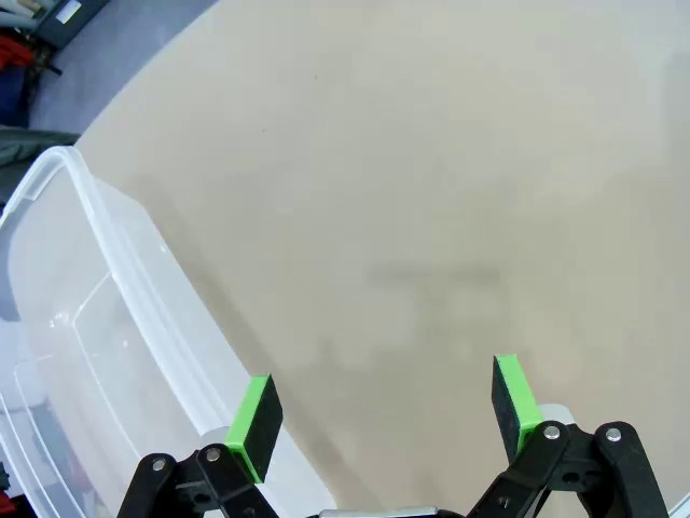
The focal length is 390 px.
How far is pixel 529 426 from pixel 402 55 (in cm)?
26.5

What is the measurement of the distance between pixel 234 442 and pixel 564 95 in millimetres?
290

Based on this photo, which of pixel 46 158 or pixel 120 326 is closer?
pixel 46 158

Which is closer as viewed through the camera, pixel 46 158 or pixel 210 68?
pixel 46 158

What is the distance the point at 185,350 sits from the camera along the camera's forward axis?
0.188 meters

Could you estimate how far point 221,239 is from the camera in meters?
0.283

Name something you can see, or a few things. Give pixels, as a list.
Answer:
- clear plastic box (87, 356)

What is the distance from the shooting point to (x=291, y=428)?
25.5cm

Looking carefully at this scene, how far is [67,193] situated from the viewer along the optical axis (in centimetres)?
23.9

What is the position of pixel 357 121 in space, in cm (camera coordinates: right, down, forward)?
(0.8, -10.3, 26.8)

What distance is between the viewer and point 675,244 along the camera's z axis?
0.675 ft

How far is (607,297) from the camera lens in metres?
0.216

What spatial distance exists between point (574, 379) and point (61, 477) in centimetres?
39.7

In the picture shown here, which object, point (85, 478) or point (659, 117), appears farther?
point (85, 478)

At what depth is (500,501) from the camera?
7.1 cm

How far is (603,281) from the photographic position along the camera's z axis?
0.716 ft

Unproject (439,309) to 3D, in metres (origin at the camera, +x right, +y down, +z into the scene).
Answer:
(0.059, 0.028, 0.242)

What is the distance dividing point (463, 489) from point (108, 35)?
255.0 cm
